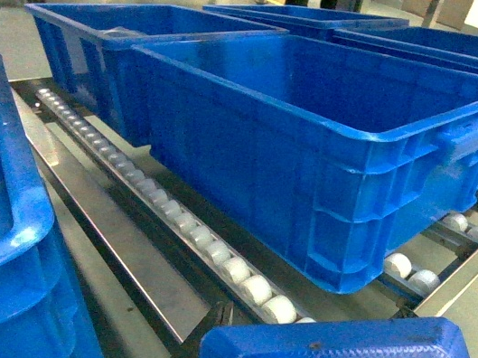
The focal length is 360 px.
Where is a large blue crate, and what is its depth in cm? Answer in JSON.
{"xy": [336, 164], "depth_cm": 29.4}
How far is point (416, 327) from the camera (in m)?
0.076
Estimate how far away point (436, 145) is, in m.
0.337
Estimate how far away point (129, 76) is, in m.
0.538
